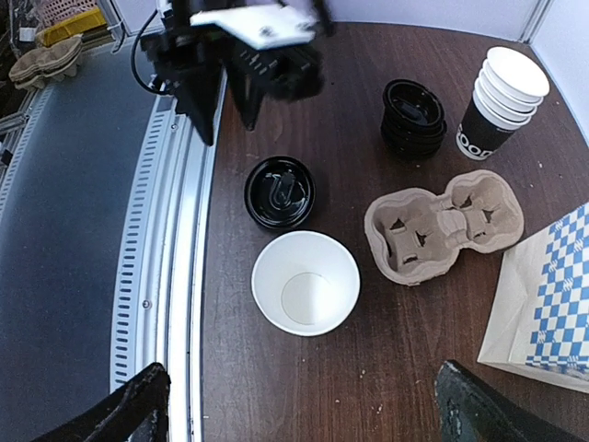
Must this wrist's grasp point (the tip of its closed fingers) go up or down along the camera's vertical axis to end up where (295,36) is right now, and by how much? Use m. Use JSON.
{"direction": "up", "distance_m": 0.147}

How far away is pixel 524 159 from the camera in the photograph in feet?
1.36

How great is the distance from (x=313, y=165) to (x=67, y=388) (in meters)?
0.47

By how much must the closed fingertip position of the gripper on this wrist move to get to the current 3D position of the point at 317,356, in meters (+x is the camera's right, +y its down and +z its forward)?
(0.019, 0.100, 0.235)

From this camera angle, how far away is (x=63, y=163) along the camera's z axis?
1.475 feet

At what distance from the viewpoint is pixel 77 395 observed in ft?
0.99

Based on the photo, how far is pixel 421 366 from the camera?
31.5cm

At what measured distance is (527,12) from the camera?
0.51 metres

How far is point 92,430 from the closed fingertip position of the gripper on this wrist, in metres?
0.07

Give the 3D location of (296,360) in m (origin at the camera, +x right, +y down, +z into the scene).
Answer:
(-0.003, 0.158, 0.327)

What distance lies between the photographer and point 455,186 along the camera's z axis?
1.168 feet

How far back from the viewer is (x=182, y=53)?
181mm

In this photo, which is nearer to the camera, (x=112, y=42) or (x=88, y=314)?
(x=88, y=314)

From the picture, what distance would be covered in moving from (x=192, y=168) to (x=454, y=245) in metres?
0.36

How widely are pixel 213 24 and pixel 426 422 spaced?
427 millimetres

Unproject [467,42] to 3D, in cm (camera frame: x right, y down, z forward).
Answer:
(36.2, -38.0, 53.3)

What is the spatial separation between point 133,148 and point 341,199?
1.108ft

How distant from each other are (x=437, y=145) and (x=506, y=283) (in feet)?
0.66

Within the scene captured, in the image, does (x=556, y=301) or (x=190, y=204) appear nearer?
(x=556, y=301)

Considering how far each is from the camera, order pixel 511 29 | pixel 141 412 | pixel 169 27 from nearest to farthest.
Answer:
pixel 141 412 < pixel 169 27 < pixel 511 29

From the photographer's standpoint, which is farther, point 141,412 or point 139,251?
point 139,251

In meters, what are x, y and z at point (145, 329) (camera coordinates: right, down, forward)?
(-0.191, 0.137, 0.342)

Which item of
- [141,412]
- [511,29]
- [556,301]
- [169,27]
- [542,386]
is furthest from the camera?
[511,29]

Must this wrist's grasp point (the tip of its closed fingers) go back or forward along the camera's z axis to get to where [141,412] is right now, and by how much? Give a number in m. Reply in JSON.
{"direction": "back", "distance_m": 0.021}

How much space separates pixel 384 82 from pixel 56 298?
625 mm

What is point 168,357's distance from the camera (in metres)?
0.33

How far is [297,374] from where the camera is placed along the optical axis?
32.0 cm
